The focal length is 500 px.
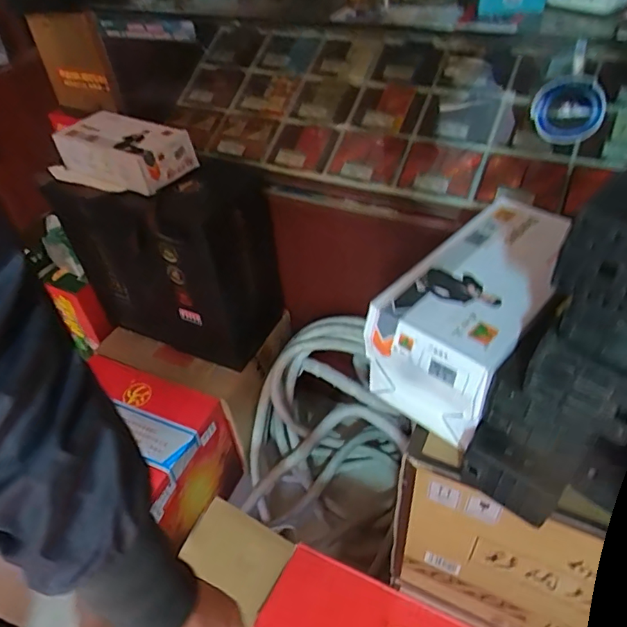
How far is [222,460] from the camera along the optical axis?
3.473 ft

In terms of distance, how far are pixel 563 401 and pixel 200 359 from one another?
0.807 m

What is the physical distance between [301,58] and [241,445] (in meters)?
0.810

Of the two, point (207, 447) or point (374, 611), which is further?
point (207, 447)

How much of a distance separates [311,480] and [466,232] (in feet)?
2.474

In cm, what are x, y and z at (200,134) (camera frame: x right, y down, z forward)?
(-21.8, -34.6, 95.9)

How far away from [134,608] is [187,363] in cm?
74.3

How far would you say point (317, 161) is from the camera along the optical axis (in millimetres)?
961

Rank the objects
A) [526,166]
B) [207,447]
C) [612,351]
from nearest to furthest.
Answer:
[612,351] → [526,166] → [207,447]

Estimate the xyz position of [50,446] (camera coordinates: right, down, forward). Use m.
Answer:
(-0.145, 0.073, 0.273)

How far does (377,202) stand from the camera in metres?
0.837

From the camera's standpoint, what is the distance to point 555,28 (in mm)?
625

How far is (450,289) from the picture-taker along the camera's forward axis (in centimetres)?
45.0

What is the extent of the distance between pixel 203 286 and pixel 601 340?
670mm

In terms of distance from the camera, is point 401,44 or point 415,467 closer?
point 415,467

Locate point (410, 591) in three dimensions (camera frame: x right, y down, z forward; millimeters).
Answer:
(134, 384, 683)

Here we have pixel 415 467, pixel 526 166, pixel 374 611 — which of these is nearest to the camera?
pixel 415 467

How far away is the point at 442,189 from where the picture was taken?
0.783 m

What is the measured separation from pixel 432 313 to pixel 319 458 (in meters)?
0.812

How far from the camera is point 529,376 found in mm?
358

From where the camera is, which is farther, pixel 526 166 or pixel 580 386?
pixel 526 166

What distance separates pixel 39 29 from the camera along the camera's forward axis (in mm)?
983

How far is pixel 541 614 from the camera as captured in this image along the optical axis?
55.1 centimetres
